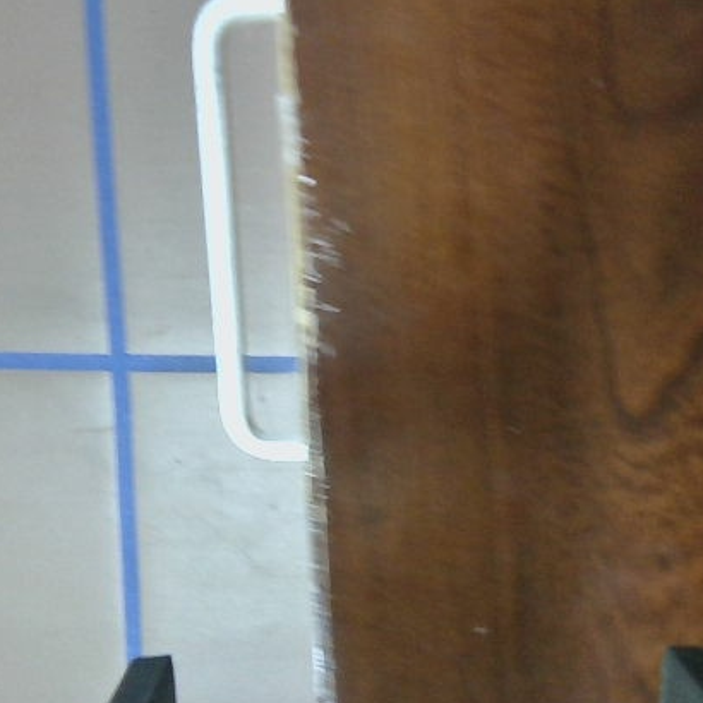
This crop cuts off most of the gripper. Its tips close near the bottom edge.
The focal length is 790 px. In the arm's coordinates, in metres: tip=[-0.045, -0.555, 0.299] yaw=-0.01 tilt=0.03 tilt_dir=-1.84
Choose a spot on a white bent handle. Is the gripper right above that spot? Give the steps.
White bent handle: pixel (234, 7)
Spot straight below the gripper: (395, 524)
Gap right in the picture ≈ -0.074 m
Gap up in the picture ≈ 0.217 m
Picture right, in the arm's axes = (cos(yaw), sin(yaw)) = (cos(-0.01), sin(-0.01)) = (1.000, -0.010)
Picture up, in the arm's axes = (-sin(yaw), cos(yaw)) = (0.010, 1.000)
Move = gap right × picture right + gap up × picture up = -0.074 × (1.000, -0.010) + 0.217 × (0.010, 1.000) = (-0.072, 0.218) m
Target = tip + move = (-0.045, -0.555) + (-0.072, 0.218) = (-0.117, -0.337) m
Distance to move = √((-0.072)² + 0.218²) = 0.230 m
Lined up (within 0.02 m)? 0.230 ≥ 0.02, so no
